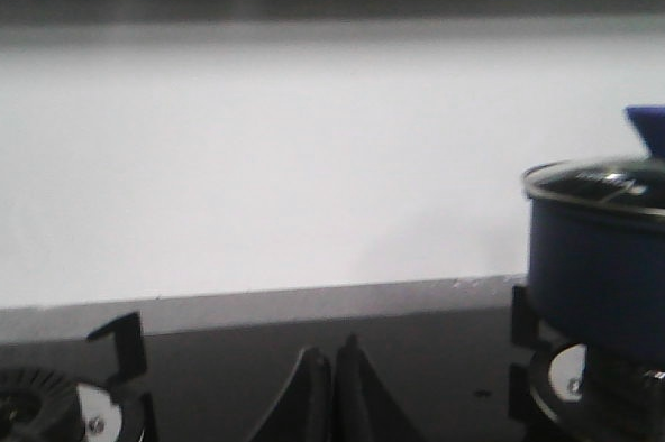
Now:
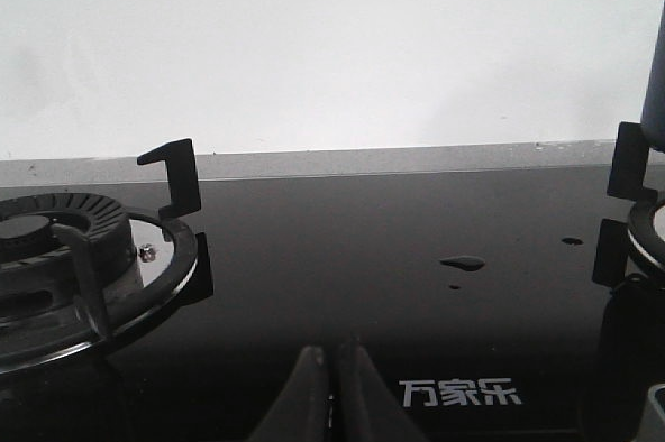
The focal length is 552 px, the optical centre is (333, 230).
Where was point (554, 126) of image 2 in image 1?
[468, 263]
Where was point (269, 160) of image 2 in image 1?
[212, 304]
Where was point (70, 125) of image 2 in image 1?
[16, 276]
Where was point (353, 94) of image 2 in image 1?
[290, 241]
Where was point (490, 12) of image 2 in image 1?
[406, 172]
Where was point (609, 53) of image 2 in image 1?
[508, 203]
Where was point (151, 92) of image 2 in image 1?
[99, 244]
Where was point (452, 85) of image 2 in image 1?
[377, 231]
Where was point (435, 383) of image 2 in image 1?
out of view
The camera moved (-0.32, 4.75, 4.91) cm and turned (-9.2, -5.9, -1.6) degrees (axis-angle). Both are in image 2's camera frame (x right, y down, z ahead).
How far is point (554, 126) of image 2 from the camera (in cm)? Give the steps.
Same point in image 1: (468, 263)
Lens distortion: small
With the camera's turn undone = (468, 263) rotated by (9.2, 5.9, 1.6) degrees = (531, 178)
Parallax in y = 178 - 126 = 52 px
Pixels from centre = 178 - 230 = -52 px
Depth = (focal length * move down - pixels from centre * move ahead) / parallax = (552 * 4.75 - (-52) * 4.91) / 52 = (2622 - (-255.32)) / 52 = 2877.32 / 52 = 55.3 cm
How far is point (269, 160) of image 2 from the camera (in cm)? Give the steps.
Same point in image 1: (212, 304)
Lens distortion: small
With the camera's turn undone = (212, 304) rotated by (9.2, 5.9, 1.6) degrees = (271, 212)
Parallax in y = 212 - 160 = 52 px
Pixels from centre = 212 - 230 = -18 px
Depth = (focal length * move down - pixels from centre * move ahead) / parallax = (552 * 4.75 - (-18) * 4.91) / 52 = (2622 - (-88.38)) / 52 = 2710.38 / 52 = 52.1 cm
